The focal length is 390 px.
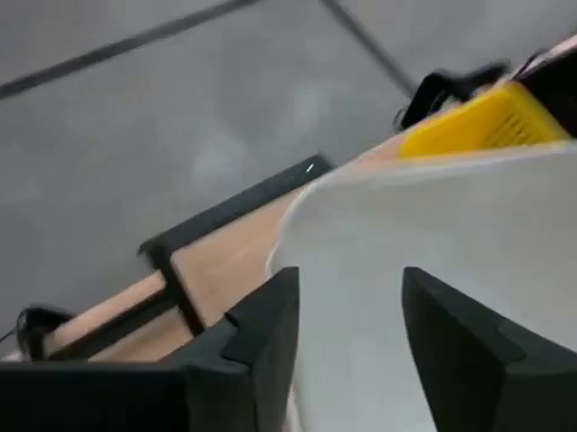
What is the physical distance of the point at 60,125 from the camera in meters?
1.53

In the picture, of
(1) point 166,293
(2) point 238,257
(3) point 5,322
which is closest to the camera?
(2) point 238,257

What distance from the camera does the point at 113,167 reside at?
4.802 feet

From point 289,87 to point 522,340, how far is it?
165.4 cm

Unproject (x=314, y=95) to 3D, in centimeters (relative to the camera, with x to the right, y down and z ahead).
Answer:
(10.9, -49.8, 160.5)

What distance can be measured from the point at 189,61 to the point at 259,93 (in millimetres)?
332

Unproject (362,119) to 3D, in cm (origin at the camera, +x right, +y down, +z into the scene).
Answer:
(30.2, -39.2, 156.2)

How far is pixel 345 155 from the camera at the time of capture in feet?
4.90

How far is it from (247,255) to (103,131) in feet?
4.65

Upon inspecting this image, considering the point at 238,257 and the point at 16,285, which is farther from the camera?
the point at 16,285

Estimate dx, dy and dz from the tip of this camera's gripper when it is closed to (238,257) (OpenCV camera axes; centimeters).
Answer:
(-5.9, 1.3, 20.8)

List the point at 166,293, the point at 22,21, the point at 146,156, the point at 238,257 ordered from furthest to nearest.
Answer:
the point at 22,21 → the point at 146,156 → the point at 166,293 → the point at 238,257

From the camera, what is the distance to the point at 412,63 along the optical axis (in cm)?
168.9

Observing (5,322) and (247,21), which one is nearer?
(5,322)

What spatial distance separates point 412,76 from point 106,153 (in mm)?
1279

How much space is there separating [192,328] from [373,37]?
1.78m

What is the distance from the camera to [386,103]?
159.5 cm

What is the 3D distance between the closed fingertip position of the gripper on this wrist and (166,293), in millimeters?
368

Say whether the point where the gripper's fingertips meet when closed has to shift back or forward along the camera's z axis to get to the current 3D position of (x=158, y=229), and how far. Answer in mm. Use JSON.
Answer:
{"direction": "forward", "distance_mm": 1261}

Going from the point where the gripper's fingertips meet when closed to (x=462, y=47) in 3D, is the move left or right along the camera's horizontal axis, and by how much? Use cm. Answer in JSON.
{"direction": "right", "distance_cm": 78.2}

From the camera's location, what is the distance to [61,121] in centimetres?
153.8

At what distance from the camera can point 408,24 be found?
1783 mm

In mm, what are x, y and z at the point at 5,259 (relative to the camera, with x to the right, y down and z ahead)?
(-912, 143, 1327)

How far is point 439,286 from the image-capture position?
8.8 centimetres

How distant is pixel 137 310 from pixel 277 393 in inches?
15.47

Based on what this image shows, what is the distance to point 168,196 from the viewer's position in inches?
55.88

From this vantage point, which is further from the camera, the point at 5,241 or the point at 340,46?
the point at 340,46
